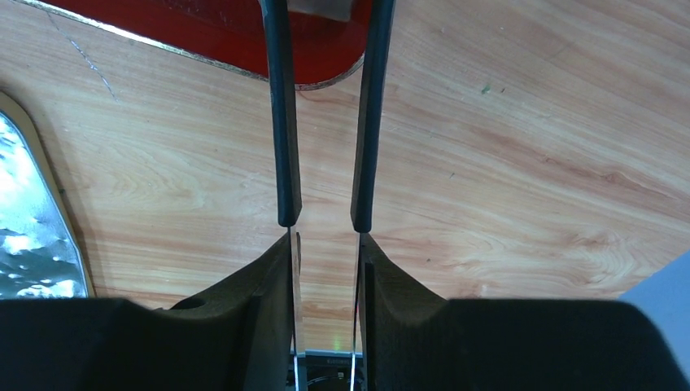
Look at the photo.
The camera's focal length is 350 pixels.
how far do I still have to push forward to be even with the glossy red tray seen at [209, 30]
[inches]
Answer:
That'd be 2.2 in.
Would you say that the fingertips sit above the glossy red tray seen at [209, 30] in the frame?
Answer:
No.
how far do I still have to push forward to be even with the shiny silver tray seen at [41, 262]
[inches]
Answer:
That'd be 1.0 in.
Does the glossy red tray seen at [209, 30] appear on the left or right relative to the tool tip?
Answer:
Confirmed: left.
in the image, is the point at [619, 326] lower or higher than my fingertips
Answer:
In the image, the point at [619, 326] appears lower than the fingertips.
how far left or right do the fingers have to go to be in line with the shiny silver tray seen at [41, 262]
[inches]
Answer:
7.1 in left to line up with the shiny silver tray seen at [41, 262].
